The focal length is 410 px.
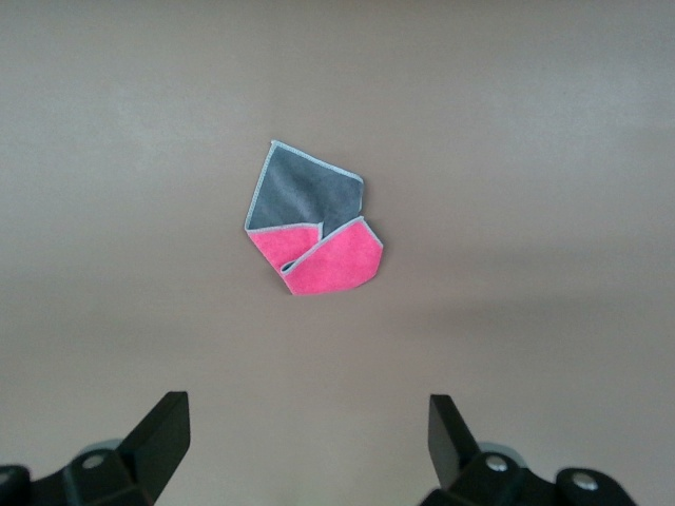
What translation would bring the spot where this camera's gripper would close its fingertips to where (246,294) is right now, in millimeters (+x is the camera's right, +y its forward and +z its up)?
(-122, 414, 3)

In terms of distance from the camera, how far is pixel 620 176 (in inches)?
21.55

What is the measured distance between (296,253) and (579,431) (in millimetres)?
507

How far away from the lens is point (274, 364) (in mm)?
596

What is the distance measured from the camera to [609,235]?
0.562 metres

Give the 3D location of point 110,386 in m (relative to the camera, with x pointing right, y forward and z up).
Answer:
(-0.342, 0.602, -0.196)

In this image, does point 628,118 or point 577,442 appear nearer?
point 628,118

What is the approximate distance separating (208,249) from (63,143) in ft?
0.769

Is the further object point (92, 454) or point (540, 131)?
point (540, 131)

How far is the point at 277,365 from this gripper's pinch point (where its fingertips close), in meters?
0.452

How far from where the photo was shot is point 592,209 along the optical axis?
0.555 metres

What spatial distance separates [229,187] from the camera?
55.0 centimetres

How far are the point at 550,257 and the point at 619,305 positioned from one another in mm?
128

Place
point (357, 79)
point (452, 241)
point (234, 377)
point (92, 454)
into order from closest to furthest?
point (92, 454) → point (357, 79) → point (452, 241) → point (234, 377)

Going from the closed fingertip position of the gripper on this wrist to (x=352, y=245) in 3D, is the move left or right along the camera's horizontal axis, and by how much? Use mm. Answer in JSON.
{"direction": "right", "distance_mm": 27}

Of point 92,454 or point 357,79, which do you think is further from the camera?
point 357,79

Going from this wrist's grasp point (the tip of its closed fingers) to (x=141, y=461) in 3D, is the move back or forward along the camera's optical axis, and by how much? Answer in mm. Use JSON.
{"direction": "back", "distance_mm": 49}

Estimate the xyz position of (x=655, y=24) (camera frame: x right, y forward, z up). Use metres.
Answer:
(0.399, 0.514, 0.291)

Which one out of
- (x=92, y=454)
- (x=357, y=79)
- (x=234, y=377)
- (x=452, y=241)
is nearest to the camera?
(x=92, y=454)

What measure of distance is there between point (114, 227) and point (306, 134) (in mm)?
294

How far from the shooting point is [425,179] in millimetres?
549

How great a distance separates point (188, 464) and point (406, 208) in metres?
0.512

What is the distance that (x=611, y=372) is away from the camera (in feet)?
1.963

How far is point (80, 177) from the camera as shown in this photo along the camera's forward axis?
0.547 metres

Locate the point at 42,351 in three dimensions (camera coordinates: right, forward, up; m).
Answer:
(-0.436, 0.592, -0.142)

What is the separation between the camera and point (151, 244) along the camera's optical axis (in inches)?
22.19

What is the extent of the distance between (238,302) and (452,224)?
1.044 feet
